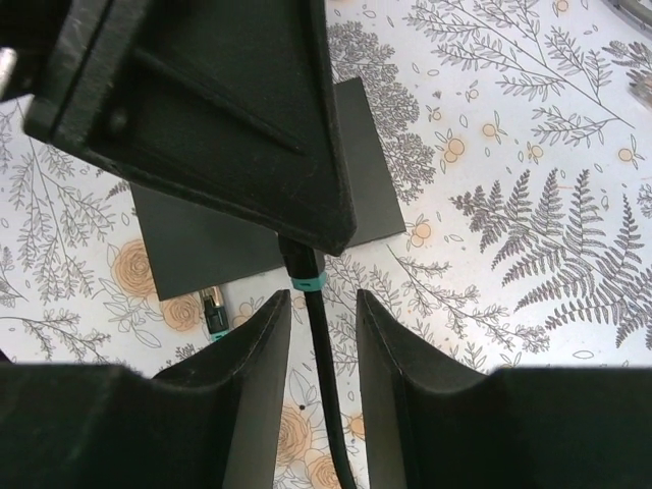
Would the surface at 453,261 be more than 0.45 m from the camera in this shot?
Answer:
no
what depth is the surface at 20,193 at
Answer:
0.282 m or so.
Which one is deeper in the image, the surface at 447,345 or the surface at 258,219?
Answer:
The more distant is the surface at 447,345.
